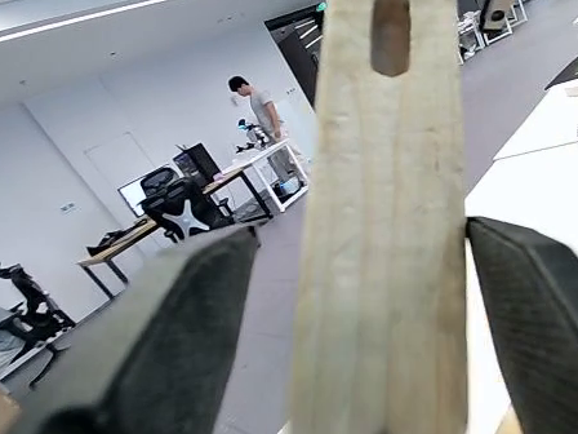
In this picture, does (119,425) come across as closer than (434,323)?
Yes

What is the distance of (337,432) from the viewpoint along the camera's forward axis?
7.7 cm

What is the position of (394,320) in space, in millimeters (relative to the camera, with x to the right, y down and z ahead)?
(23, 23, 82)

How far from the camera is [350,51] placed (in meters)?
0.105

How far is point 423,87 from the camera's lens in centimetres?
9.7

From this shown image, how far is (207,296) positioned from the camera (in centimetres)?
7.4

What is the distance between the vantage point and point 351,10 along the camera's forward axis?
0.107 metres

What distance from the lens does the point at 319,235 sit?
9.0 cm

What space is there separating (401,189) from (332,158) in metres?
0.018

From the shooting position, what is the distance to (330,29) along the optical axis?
0.107 m

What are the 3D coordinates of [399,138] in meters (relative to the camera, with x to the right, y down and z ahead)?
(0.027, -0.019, 0.092)

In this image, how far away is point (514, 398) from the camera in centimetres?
7.4

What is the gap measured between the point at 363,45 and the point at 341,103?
0.020 m

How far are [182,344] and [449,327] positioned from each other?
0.054 metres

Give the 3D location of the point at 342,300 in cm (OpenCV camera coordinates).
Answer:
(1.2, 1.8, 8.5)

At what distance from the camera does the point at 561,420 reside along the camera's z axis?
0.057 metres

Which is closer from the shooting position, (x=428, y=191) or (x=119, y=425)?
(x=119, y=425)

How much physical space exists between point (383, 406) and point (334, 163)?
0.054 meters

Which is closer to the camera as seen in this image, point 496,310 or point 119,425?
point 119,425

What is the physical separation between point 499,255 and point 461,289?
0.013 m
